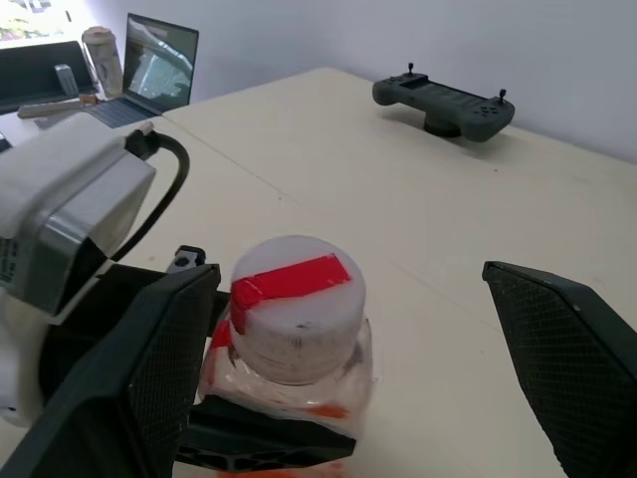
[INFO] lens-to-spot at (211,142) distance: 22.6 inches
[INFO] 3D distance between the spot at (48,299) and the spot at (40,222): 0.9 inches
[INFO] foreground pick, the spot at (471,89) vs the spot at (325,349): the spot at (325,349)
[INFO] the spot at (279,398) depth value: 4.3 inches
[INFO] the spot at (40,222) depth (from camera): 3.7 inches
[INFO] sensor-to-spot at (28,261) distance: 3.8 inches
[INFO] the spot at (48,299) camera depth: 4.1 inches
